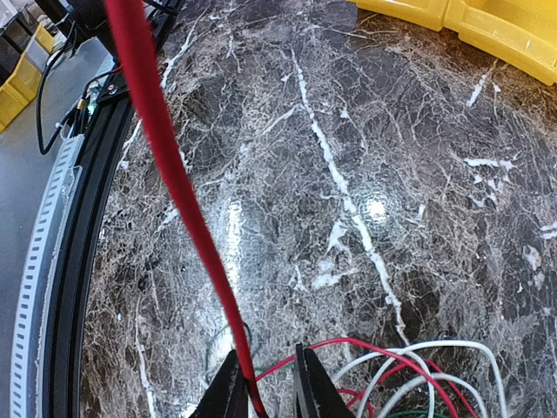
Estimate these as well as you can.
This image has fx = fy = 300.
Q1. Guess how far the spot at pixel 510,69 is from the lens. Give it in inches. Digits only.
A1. 7.4

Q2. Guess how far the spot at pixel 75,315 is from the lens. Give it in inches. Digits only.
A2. 8.2

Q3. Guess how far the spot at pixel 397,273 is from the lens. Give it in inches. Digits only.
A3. 6.2

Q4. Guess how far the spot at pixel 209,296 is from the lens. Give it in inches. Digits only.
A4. 7.3

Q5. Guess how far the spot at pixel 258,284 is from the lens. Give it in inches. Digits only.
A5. 7.1

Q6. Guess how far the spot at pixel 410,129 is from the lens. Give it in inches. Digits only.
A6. 7.6

